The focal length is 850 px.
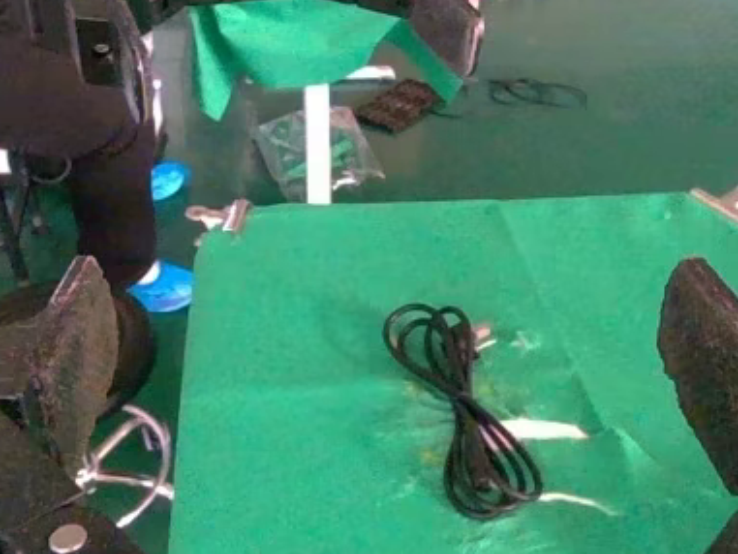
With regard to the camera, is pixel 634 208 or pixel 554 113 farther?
pixel 554 113

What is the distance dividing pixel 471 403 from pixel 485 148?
1.758 m

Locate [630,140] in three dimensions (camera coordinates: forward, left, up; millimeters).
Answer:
(2384, -729, 385)

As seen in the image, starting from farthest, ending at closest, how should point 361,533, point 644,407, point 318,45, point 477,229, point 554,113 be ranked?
point 554,113 > point 318,45 > point 477,229 > point 644,407 > point 361,533

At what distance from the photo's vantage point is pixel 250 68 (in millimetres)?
1730

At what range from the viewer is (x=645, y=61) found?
109.65 inches

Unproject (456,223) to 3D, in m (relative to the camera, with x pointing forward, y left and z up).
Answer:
(0.887, -0.090, 0.056)

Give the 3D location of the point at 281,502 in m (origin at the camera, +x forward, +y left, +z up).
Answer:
(0.602, 0.062, -0.158)

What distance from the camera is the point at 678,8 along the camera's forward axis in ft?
10.310

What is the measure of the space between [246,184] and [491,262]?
1.553 m

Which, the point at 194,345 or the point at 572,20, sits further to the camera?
the point at 572,20

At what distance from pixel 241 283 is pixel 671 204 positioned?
0.471 metres

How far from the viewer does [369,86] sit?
8.664ft

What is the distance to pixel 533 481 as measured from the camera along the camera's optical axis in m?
0.620

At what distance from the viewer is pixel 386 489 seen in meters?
0.615

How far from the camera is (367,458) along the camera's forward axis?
25.02 inches

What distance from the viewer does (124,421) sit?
1.463 metres

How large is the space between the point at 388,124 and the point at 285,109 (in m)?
0.410

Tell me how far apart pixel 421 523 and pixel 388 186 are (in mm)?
1631

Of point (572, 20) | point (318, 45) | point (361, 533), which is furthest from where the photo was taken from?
point (572, 20)

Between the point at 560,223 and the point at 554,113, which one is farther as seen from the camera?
the point at 554,113

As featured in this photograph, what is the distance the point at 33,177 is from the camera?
204.0cm

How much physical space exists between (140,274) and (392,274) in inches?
41.97
